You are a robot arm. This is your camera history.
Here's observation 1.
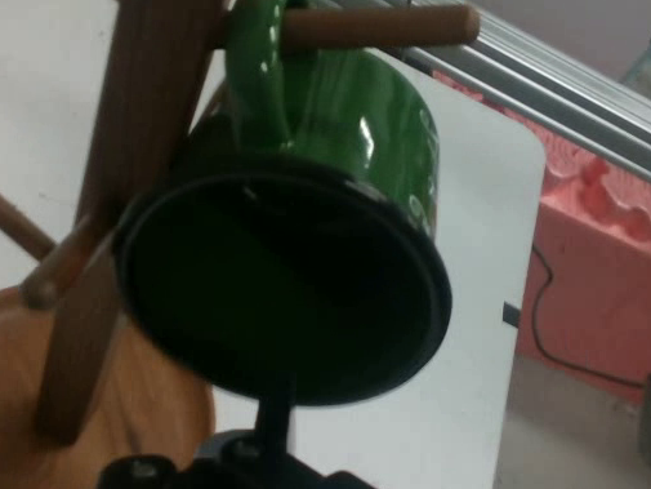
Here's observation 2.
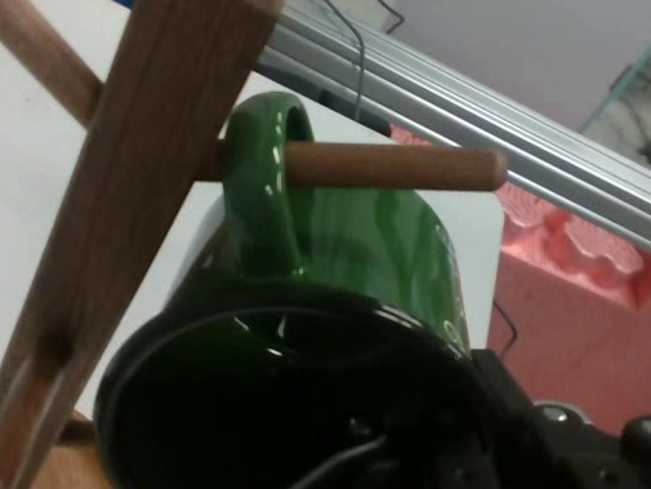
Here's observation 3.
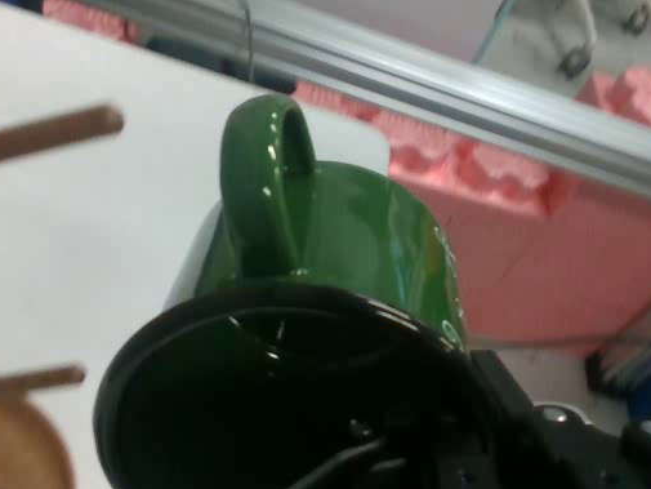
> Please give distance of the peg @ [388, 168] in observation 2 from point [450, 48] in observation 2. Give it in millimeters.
Around 901 mm.
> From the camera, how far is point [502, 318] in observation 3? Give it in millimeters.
It's about 1294 mm away.
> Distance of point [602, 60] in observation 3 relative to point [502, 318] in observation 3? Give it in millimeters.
Approximately 1201 mm.
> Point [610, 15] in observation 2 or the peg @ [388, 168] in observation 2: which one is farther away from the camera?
Point [610, 15] in observation 2 is more distant.
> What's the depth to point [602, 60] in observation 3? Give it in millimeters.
Maybe 2188 mm.
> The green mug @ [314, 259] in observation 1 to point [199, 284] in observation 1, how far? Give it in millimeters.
About 36 mm, straight-line.
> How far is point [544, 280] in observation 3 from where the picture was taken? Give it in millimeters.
I'd estimate 1211 mm.
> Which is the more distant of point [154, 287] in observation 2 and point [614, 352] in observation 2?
I'd go with point [614, 352] in observation 2.
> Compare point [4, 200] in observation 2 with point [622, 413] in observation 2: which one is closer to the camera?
Point [4, 200] in observation 2 is in front.
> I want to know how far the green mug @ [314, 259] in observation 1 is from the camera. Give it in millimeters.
246 mm from the camera.
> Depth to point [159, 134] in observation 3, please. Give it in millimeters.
Estimated at 631 mm.
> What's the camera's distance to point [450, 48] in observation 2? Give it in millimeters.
Roughly 1003 mm.
